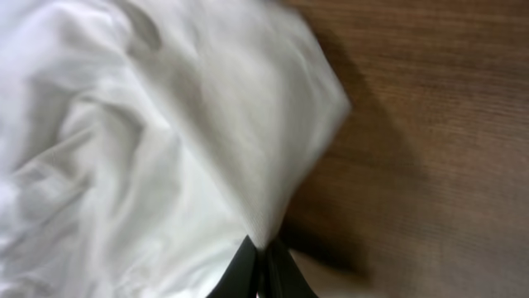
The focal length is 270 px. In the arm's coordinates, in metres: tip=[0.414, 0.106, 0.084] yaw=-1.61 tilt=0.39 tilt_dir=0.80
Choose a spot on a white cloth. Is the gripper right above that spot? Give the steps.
White cloth: pixel (175, 106)
Going straight down, the gripper lands at: (301, 180)
Gap right in the picture ≈ -0.089 m
Gap up in the picture ≈ 0.048 m
Picture right, in the arm's axes = (cos(yaw), sin(yaw)) = (cos(-1.61), sin(-1.61)) = (-0.039, -0.999)
Picture up, in the arm's axes = (-sin(yaw), cos(yaw)) = (0.999, -0.039)
Move = gap right · picture right + gap up · picture up = -0.089 · (-0.039, -0.999) + 0.048 · (0.999, -0.039) = (0.051, 0.087) m
New position = tip + move = (0.414, 0.106) + (0.051, 0.087) = (0.465, 0.193) m
Distance to move = √(0.051² + 0.087²) = 0.101 m
Lined up (within 0.02 m)? 0.101 ≥ 0.02, so no
